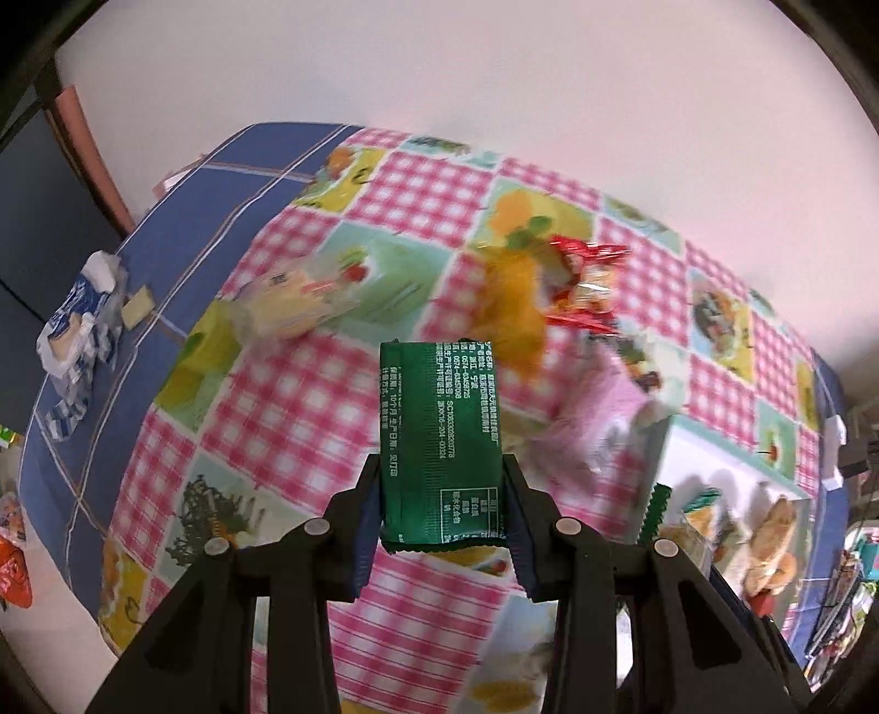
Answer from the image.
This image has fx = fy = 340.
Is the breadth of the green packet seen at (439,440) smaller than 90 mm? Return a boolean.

true

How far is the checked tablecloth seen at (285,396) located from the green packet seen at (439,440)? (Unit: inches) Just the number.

6.5

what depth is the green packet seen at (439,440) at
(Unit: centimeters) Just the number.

10.9

